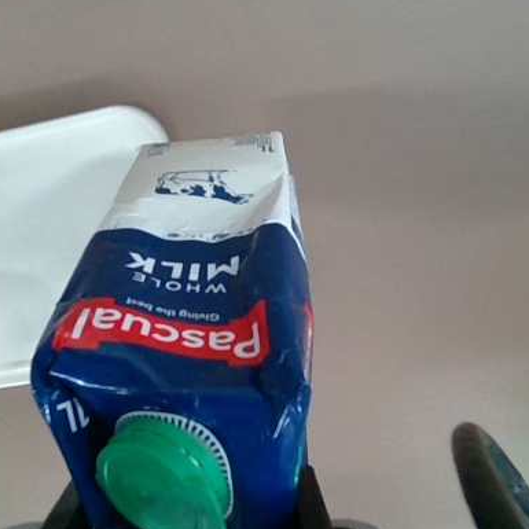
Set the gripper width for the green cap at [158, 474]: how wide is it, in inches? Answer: 1.3
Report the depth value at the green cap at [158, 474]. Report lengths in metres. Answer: 0.116
